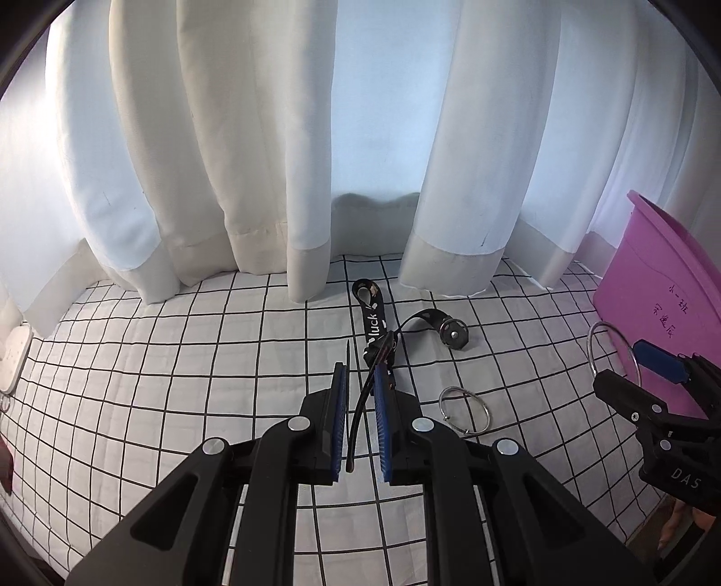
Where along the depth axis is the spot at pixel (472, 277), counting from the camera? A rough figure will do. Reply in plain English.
Around 29 centimeters.
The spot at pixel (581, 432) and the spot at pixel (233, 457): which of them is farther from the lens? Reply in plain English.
The spot at pixel (581, 432), I'd say.
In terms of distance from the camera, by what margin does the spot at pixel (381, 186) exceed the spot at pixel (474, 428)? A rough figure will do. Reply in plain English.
The spot at pixel (381, 186) is 8 centimeters farther back.
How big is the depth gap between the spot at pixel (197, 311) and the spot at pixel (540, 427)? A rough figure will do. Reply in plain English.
Depth difference is 7 centimeters.
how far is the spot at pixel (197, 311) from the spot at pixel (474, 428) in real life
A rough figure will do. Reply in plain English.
Just about 31 centimeters.
